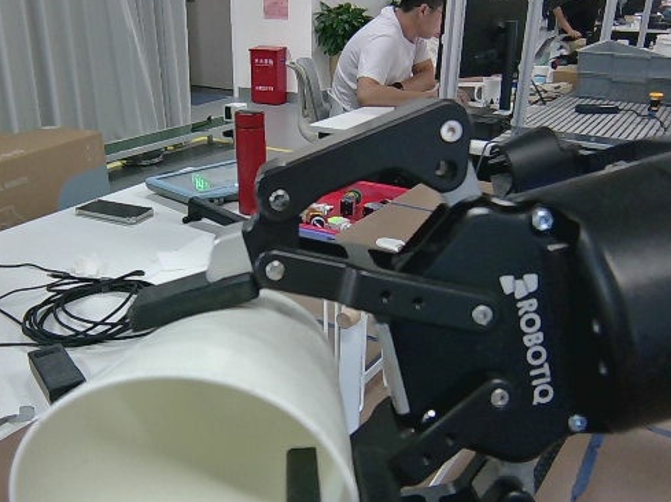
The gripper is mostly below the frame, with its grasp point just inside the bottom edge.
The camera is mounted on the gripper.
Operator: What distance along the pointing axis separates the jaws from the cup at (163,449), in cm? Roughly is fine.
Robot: Around 3 centimeters.
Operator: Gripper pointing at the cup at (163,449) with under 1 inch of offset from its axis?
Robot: No.
